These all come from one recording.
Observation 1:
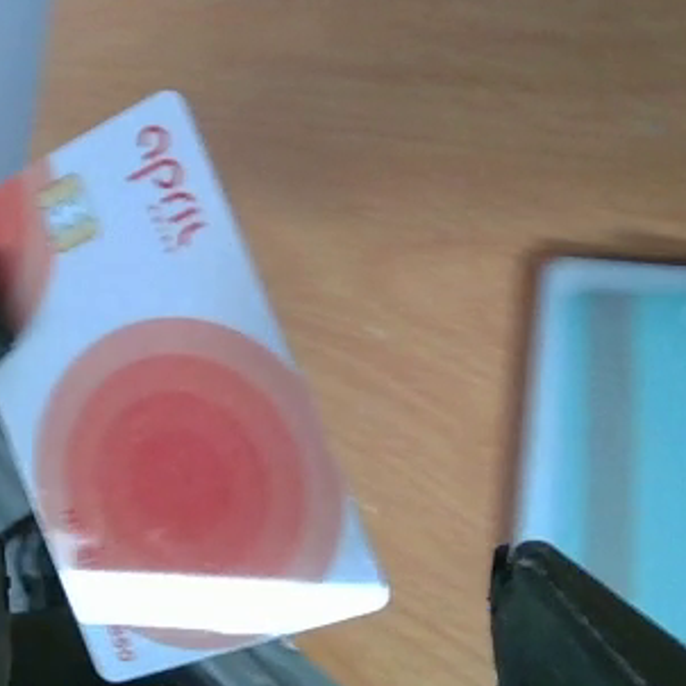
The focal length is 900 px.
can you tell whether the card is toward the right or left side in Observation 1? Left.
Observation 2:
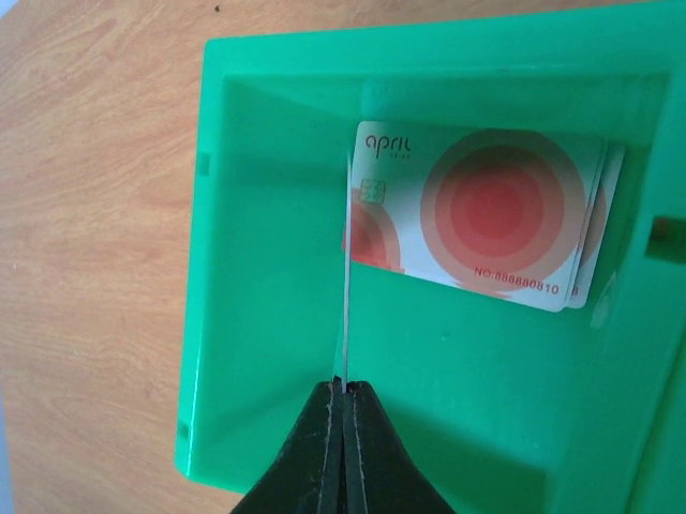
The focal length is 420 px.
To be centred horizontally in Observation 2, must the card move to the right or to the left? Left.
